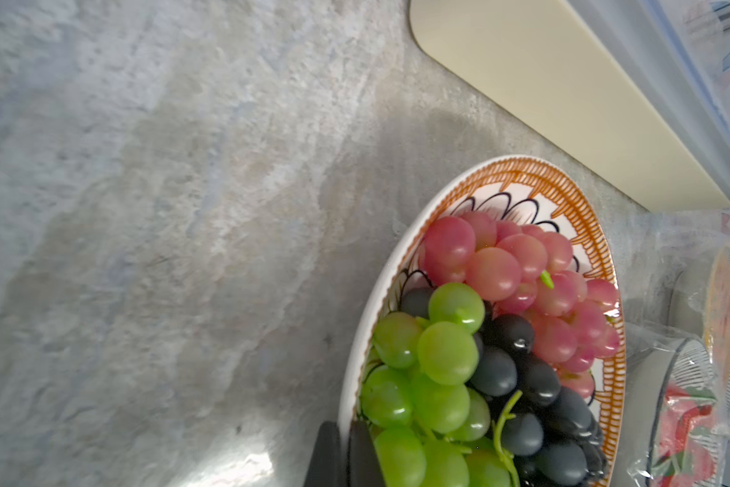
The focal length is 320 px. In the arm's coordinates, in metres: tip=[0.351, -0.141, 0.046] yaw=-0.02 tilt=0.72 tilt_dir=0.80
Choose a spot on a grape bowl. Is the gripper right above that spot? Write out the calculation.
Grape bowl: pixel (499, 276)
Spot straight below the gripper: (301, 396)
Error right in the picture ~ 0.056 m
Error up in the picture ~ 0.043 m
Picture right, in the arm's axes = (cos(yaw), sin(yaw)) = (cos(-0.02), sin(-0.02)) = (1.000, -0.020)
Picture up, in the arm's axes = (-sin(yaw), cos(yaw)) = (0.020, 1.000)
Move = error right * picture right + error up * picture up = 0.056 * (1.000, -0.020) + 0.043 * (0.020, 1.000) = (0.057, 0.042) m
Goal = tip + move = (0.351, -0.141) + (0.057, 0.042) = (0.408, -0.099) m
Distance to move = sqrt(0.057**2 + 0.042**2) = 0.071 m
Lined up (within 0.02 m)? 0.071 >= 0.02, so no
